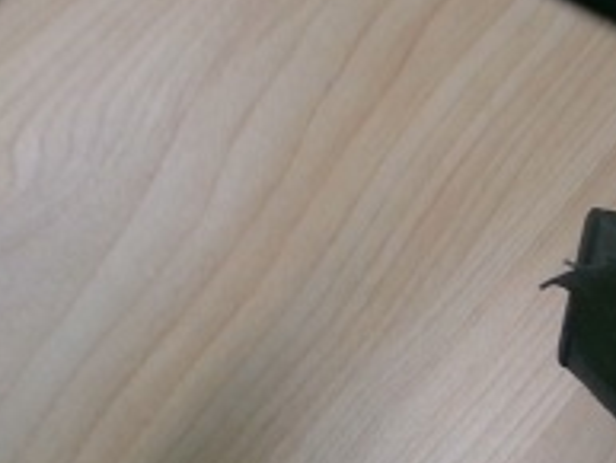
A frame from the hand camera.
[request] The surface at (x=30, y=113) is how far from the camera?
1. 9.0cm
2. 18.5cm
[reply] 2. 18.5cm
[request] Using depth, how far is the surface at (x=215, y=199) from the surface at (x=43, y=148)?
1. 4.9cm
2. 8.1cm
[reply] 1. 4.9cm
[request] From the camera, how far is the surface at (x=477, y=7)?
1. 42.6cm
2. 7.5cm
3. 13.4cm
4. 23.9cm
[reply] 4. 23.9cm
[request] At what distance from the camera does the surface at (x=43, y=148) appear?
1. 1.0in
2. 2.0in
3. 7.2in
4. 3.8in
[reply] 3. 7.2in
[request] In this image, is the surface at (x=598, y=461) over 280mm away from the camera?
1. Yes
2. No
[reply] 2. No
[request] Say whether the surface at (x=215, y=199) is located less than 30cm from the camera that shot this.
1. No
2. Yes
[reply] 2. Yes
